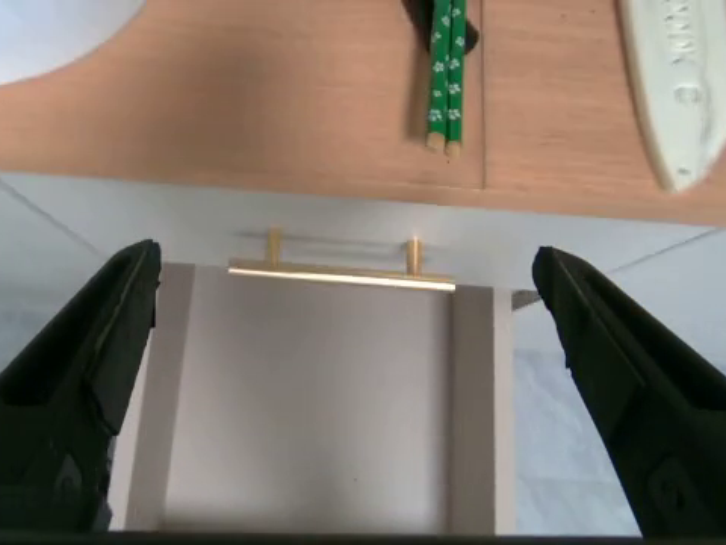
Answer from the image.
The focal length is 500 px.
Input: In terms of depth, which comes first from the camera: pixel column 560, row 130 or pixel column 170, row 356?
Output: pixel column 560, row 130
Input: From the camera, how far is the white knife at pixel column 679, row 77?
Output: 24.7 centimeters
Input: Estimate how far from the lens pixel column 194, row 76 is.
Output: 22.8 centimeters
Input: What's the depth to pixel column 419, row 111?
Output: 24.1 centimeters
Input: How far from the camera would you say pixel column 537, row 200 is?
Output: 24.3 centimeters
Input: Less than 10 centimeters from the camera: is that where pixel column 372, row 35 is? Return a boolean.
Output: false
